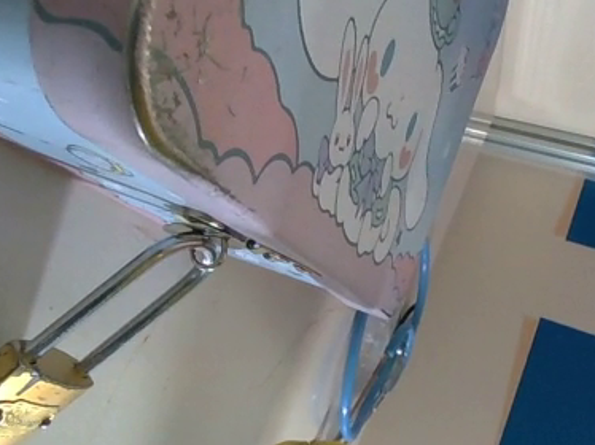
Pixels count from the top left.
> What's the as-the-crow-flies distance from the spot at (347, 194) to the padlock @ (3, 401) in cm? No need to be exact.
9cm.
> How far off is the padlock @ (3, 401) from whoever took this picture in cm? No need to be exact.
14cm.
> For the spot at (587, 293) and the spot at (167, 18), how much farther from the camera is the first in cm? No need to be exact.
67cm.
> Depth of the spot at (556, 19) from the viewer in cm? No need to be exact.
69cm.
